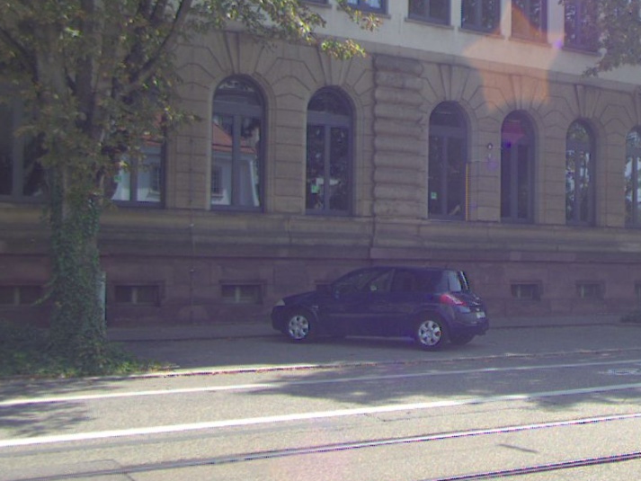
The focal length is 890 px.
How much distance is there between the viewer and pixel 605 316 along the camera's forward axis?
70.5 ft

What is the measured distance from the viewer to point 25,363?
12299mm

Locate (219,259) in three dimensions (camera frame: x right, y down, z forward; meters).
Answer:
(-2.12, 0.39, 19.84)

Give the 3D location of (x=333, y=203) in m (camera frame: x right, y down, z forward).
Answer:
(0.38, -0.85, 21.38)

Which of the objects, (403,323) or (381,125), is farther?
(381,125)

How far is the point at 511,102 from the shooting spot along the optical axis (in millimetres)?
23549

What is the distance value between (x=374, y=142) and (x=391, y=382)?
11727mm

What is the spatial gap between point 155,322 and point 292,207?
14.0ft

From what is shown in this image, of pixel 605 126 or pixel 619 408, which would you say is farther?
pixel 605 126

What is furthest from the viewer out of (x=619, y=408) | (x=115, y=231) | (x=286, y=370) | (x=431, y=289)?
(x=115, y=231)

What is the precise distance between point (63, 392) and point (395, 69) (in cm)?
1361

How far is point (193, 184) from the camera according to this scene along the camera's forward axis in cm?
1980

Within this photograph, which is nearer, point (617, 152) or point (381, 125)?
point (381, 125)

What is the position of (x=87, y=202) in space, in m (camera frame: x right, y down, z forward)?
(-3.25, -0.51, 13.25)

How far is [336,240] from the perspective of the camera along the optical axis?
68.2 ft

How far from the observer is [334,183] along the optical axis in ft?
75.6

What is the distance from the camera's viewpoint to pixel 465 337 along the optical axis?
16.4 metres

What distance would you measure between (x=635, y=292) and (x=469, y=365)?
15.1 meters

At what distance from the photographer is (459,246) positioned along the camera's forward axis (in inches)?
876

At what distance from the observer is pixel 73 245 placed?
1315 centimetres

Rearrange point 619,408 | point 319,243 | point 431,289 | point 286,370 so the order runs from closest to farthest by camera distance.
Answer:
point 619,408, point 286,370, point 431,289, point 319,243

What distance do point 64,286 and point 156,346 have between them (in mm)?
2178

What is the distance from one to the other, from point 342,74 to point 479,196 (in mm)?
4781
